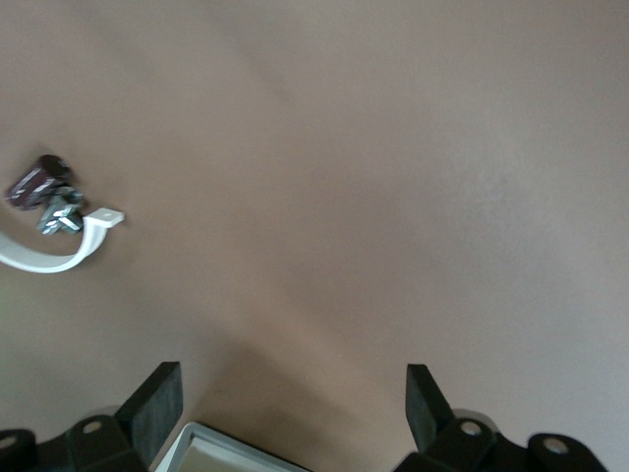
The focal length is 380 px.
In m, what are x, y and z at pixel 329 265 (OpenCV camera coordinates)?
(0.013, 0.026, 0.397)

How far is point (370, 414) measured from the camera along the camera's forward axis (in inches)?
19.79

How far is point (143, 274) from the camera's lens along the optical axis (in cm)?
42.8

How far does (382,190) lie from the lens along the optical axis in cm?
35.3

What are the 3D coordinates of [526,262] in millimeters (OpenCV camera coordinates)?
(206, 22, 374)

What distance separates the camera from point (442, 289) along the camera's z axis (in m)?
0.40

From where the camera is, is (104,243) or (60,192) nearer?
(60,192)

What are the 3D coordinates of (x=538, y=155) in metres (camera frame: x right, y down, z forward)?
(0.189, -0.072, 0.324)

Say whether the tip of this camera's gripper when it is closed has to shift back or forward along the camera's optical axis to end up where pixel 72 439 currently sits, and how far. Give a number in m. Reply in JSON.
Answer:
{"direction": "back", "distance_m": 0.066}

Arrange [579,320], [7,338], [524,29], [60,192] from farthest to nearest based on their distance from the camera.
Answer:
1. [7,338]
2. [579,320]
3. [60,192]
4. [524,29]

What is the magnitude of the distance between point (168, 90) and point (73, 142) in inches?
4.49

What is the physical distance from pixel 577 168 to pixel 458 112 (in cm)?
11.7

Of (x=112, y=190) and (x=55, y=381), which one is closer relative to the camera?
(x=112, y=190)

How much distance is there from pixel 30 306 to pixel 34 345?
7.1 cm

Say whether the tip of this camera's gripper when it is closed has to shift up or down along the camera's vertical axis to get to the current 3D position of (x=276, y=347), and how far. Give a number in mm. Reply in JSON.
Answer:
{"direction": "down", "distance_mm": 68}

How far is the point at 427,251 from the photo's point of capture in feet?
1.24

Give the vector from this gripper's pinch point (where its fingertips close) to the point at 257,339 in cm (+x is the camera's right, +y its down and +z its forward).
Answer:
(-6.3, 5.8, 29.4)

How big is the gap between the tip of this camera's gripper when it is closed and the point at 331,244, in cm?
23.0

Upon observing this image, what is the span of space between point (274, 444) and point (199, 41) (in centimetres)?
52.5

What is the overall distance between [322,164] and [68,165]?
9.92 inches

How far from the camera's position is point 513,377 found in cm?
44.6

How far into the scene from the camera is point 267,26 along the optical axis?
0.976ft

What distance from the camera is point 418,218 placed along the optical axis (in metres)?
0.36

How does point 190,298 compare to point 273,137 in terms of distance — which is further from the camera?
point 190,298

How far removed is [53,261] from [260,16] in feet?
1.11

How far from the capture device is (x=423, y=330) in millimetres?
427

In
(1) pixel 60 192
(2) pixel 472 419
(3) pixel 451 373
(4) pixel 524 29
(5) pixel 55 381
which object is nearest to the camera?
(2) pixel 472 419
